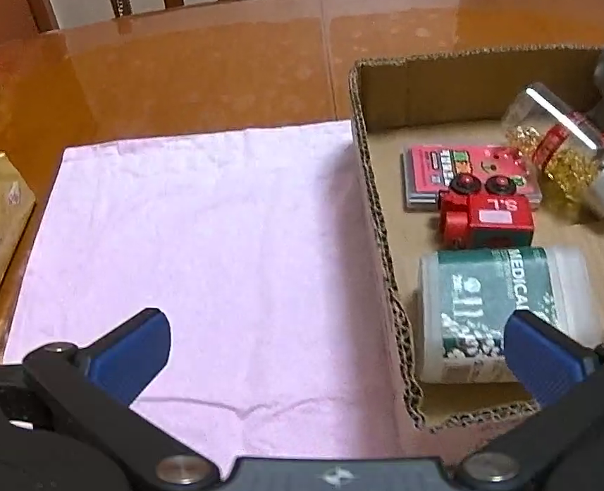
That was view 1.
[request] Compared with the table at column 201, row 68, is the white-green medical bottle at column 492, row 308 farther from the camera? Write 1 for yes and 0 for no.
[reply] 0
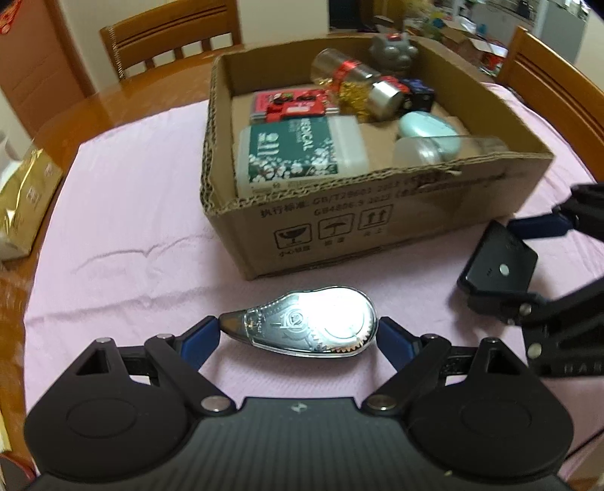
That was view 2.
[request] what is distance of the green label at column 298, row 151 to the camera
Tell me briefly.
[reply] Around 16.9 centimeters.
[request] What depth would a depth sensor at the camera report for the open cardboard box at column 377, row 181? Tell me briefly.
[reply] About 12.8 centimeters.
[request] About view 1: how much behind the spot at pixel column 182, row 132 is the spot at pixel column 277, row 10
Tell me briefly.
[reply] by 12.4 centimeters
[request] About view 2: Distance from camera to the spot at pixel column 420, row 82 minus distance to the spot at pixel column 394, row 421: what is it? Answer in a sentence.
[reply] The gap is 19.3 centimeters.
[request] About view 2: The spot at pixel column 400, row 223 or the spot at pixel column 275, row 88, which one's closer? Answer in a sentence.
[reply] That would be the spot at pixel column 400, row 223.
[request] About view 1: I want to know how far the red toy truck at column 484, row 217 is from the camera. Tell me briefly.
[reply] Somewhere near 26.9 centimeters.
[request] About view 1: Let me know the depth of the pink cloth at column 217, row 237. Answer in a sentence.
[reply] I'd estimate 34.3 centimeters.
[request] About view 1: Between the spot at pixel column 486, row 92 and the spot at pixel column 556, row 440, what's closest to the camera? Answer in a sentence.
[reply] The spot at pixel column 556, row 440 is nearer.
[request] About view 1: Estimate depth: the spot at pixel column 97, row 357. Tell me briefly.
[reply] 10.5 centimeters.
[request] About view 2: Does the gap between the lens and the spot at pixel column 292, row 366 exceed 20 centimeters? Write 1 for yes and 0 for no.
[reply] 0
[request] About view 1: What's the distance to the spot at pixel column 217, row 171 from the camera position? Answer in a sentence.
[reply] Its depth is about 38.2 centimeters.
